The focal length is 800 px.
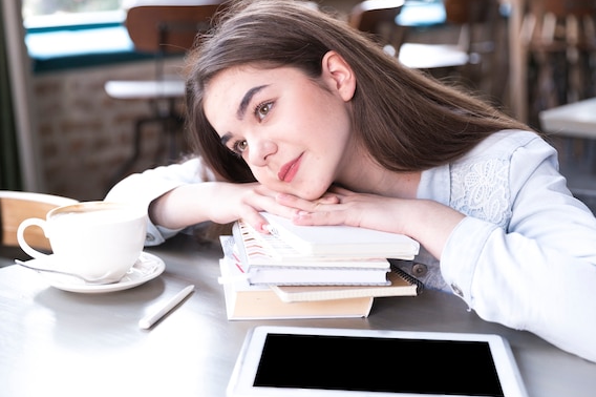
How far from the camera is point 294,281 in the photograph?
2.89 feet

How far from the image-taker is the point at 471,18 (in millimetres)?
4158

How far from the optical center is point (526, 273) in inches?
34.1

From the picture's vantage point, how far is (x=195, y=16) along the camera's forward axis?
9.50 feet

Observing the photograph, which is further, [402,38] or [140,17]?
[402,38]

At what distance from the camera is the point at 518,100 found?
18.0 ft

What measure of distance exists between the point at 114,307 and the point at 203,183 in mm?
341

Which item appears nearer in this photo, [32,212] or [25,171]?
[32,212]

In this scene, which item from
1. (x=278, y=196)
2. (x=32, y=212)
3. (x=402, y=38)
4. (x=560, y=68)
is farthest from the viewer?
(x=560, y=68)

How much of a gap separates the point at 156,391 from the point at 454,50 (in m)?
4.02

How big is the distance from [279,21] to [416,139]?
0.85 feet

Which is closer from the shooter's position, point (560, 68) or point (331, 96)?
point (331, 96)

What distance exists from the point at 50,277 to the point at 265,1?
0.54m

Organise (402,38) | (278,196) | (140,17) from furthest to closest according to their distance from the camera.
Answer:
(402,38) → (140,17) → (278,196)

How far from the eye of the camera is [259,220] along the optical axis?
3.45 ft

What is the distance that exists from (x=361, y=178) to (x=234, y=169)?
227 mm

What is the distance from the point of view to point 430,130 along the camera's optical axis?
117 cm

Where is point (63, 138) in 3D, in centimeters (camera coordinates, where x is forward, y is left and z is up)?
(388, 114, 29)

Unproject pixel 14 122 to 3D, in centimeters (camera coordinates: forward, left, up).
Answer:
(324, 115, 31)

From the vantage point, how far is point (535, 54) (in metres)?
5.77

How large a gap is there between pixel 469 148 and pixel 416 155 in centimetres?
8

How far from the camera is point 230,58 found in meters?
1.09

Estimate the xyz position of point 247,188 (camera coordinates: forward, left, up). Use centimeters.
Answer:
(115, 7, 1)
